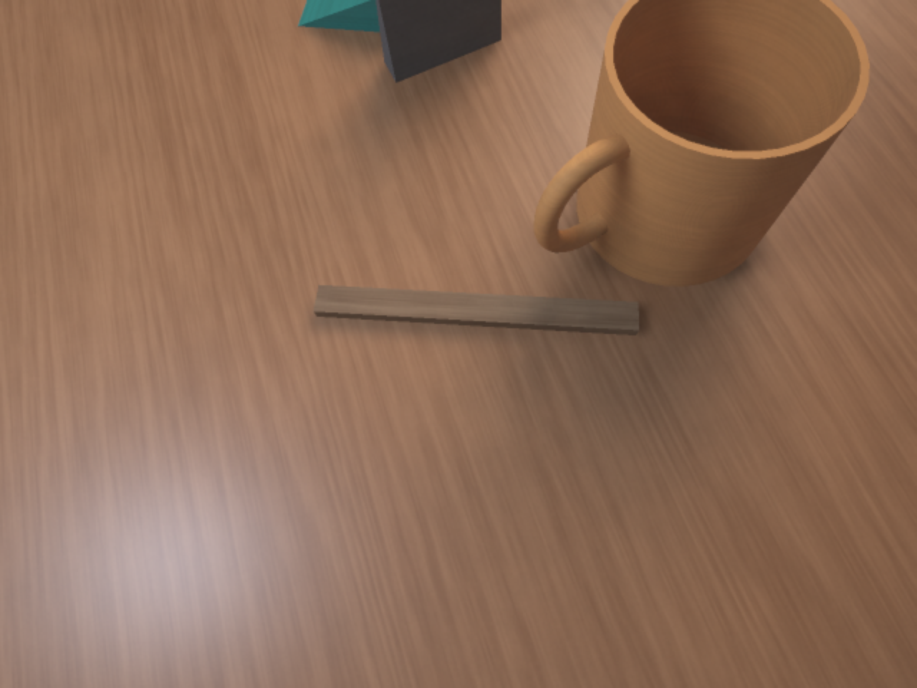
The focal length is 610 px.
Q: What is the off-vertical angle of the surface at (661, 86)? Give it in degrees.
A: 0°
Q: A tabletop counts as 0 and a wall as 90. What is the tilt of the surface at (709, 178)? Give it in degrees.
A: 90°
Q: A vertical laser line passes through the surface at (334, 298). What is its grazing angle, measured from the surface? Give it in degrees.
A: 90°
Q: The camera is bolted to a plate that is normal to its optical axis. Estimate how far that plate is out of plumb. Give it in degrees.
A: 68°
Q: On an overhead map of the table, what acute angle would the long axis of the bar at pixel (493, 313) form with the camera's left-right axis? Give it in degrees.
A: 5°
